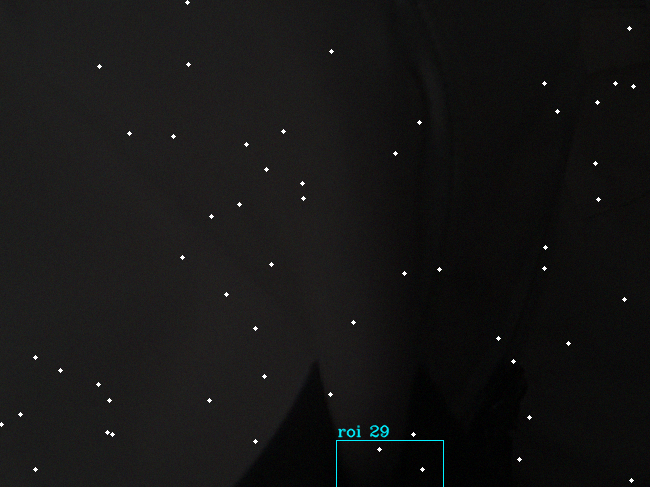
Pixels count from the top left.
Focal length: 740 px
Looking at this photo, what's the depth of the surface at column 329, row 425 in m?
About 0.093 m
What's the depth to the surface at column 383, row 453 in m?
About 0.088 m
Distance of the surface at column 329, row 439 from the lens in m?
About 0.090 m
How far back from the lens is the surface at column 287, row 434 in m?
About 0.094 m
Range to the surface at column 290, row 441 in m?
About 0.092 m
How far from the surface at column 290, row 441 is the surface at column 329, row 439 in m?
About 0.005 m
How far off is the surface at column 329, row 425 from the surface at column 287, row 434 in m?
About 0.005 m
